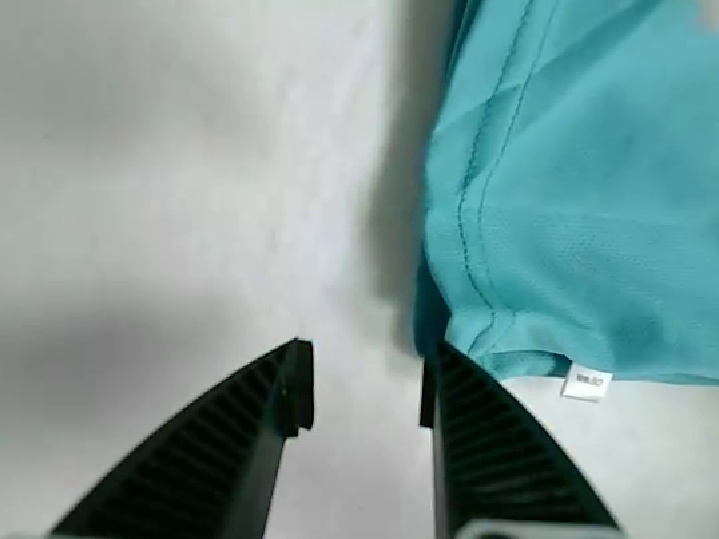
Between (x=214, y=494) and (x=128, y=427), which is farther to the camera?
(x=128, y=427)

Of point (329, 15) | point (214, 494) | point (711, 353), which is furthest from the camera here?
point (711, 353)

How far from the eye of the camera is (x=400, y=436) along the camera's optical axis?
0.701 ft

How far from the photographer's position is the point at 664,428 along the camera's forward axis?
0.718ft

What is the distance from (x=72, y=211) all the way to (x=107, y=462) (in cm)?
9.6

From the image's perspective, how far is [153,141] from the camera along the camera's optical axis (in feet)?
0.516

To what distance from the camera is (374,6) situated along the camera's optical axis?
0.146 metres

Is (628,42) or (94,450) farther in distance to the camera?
(94,450)

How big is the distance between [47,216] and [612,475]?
0.210m

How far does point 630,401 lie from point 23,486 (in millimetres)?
214

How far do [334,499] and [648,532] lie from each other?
0.410ft

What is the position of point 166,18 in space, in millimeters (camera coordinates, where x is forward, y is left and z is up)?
(143, 46, 60)

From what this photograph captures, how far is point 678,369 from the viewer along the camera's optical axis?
0.198m

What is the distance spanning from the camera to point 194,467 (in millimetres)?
92

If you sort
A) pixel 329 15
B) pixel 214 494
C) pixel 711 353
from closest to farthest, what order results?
pixel 214 494 < pixel 329 15 < pixel 711 353

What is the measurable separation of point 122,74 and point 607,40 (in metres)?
0.119

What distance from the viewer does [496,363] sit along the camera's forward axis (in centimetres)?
19.2

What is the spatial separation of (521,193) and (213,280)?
9.2 centimetres

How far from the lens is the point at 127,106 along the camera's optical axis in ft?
0.499

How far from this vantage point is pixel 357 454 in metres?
0.216

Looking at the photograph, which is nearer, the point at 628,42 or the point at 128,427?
the point at 628,42

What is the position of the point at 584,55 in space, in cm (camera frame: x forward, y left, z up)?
(15.3, -5.5, 5.2)

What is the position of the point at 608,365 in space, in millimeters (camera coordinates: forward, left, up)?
(196, -78, -30)
